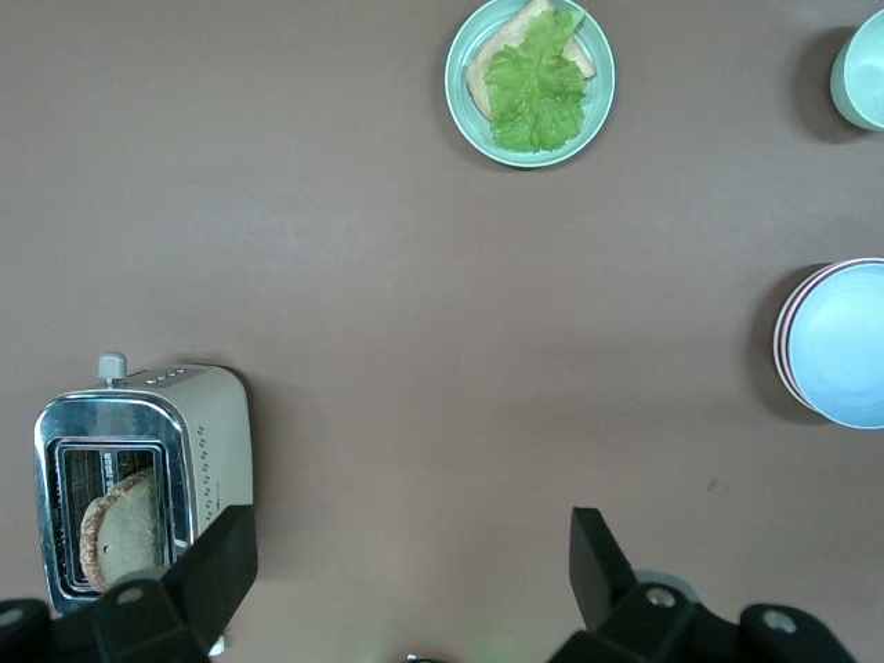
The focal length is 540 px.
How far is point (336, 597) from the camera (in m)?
0.713
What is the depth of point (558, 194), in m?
0.657
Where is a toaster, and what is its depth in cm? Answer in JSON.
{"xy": [170, 421], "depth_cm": 51.7}
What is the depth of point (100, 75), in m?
0.639
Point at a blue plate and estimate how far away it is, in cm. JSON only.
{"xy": [836, 334], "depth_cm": 65.9}
